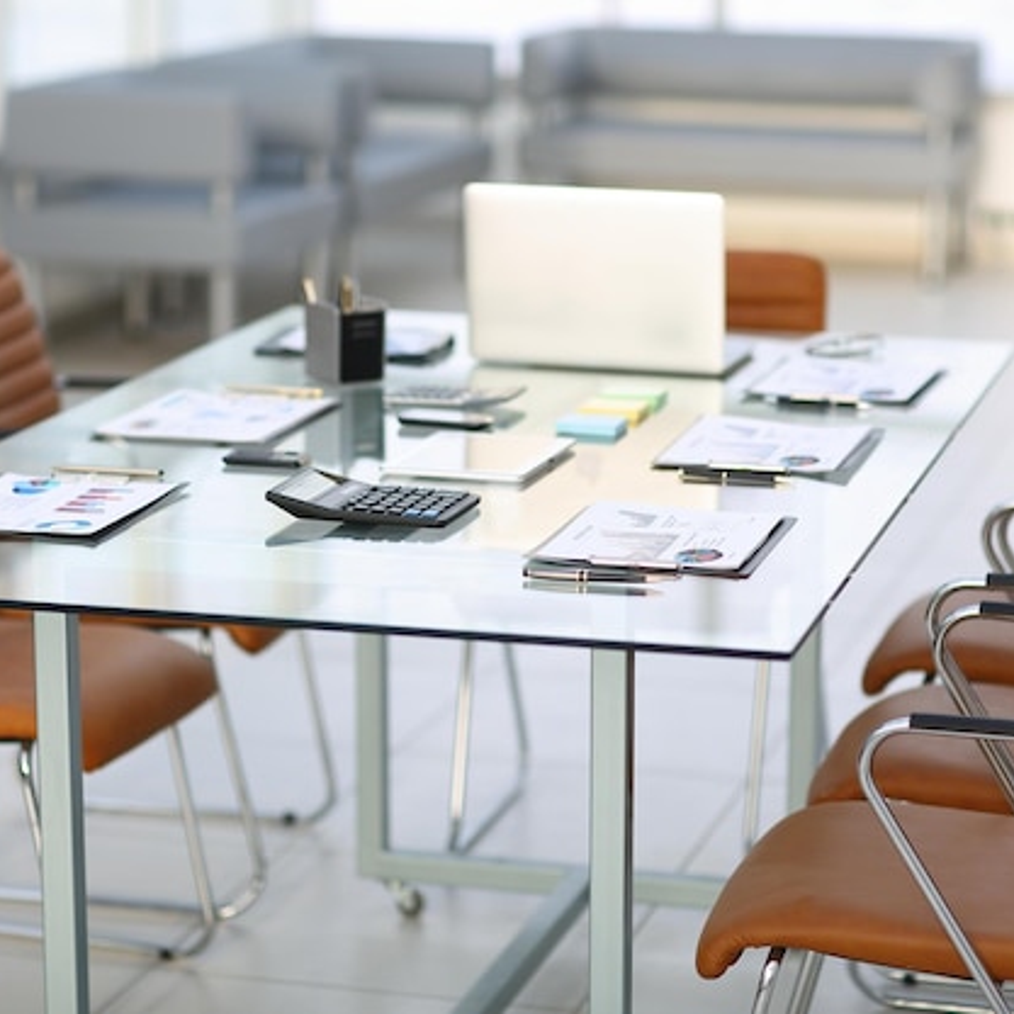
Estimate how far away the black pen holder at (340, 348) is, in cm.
439.5
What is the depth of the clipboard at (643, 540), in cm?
332.4
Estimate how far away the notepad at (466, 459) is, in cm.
381.7
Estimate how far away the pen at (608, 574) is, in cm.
317.6
